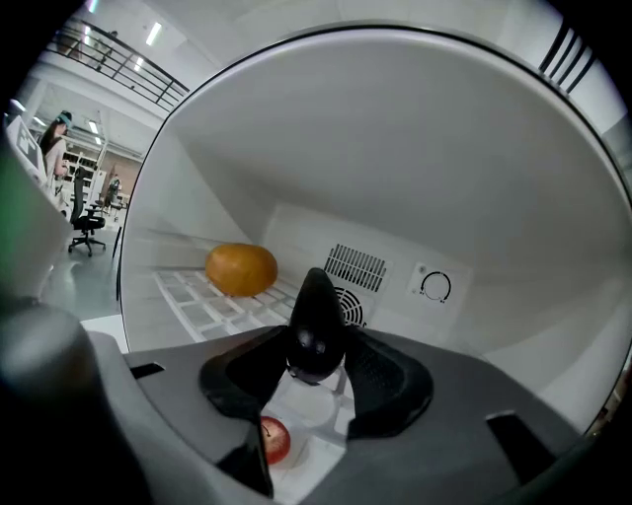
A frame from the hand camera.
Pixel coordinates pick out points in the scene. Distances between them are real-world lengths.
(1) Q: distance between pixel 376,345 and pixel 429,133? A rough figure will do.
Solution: Approx. 10 centimeters.
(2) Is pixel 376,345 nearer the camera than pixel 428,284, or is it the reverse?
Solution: Pixel 376,345.
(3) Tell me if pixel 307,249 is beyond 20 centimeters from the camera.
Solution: Yes.
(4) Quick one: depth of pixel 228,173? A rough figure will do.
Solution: Approx. 16 centimeters.
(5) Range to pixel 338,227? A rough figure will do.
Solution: Approx. 23 centimeters.
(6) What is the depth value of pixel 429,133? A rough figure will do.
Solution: Approx. 4 centimeters.
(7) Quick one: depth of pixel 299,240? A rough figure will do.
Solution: Approx. 25 centimeters.
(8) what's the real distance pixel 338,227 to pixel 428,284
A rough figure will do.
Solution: Approx. 16 centimeters.
